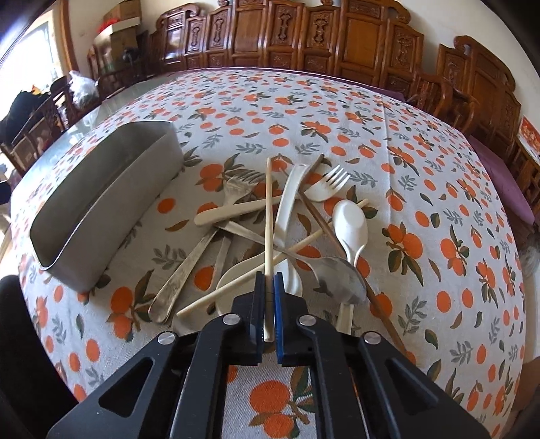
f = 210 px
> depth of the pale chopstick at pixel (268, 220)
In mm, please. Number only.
154
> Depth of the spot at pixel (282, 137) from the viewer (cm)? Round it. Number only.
26
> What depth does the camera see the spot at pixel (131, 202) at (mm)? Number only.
166
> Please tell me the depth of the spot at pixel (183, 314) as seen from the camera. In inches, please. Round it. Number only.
5
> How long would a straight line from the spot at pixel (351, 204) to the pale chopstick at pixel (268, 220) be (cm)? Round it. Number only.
7
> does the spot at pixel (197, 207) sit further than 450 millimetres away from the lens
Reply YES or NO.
NO
